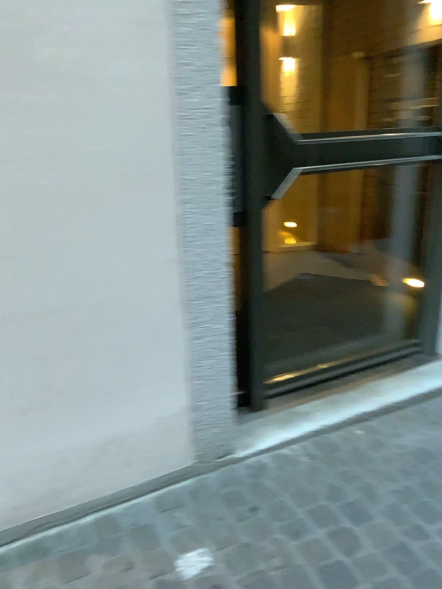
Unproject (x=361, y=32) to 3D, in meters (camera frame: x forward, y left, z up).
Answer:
(4.04, -1.16, 2.11)

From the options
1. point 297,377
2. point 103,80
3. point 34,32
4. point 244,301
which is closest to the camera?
point 34,32

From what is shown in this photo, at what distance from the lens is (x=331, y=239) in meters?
4.74

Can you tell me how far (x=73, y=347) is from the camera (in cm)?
143

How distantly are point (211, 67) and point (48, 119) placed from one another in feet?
1.58

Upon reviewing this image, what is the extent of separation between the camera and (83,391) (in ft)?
4.85

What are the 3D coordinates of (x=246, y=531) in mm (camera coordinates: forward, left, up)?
(1534, -82, -761)

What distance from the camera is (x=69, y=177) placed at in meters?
1.30

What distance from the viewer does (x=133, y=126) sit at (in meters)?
1.34

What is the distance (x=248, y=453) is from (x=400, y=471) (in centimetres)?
56

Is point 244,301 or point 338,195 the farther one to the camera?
point 338,195

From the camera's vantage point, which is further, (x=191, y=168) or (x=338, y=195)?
(x=338, y=195)

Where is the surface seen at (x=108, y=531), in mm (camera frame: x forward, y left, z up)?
(1539, 351, -764)

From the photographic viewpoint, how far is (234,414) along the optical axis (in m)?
2.01

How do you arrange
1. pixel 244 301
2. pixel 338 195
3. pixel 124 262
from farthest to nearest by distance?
1. pixel 338 195
2. pixel 244 301
3. pixel 124 262

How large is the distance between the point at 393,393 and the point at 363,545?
87cm

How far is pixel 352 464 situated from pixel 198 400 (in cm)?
65

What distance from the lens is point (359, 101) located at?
13.5 ft

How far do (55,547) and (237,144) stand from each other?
4.44 feet

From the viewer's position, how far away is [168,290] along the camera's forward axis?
4.97ft

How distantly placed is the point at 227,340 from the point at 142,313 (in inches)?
13.1

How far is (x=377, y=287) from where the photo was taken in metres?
3.73

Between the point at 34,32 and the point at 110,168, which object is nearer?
the point at 34,32
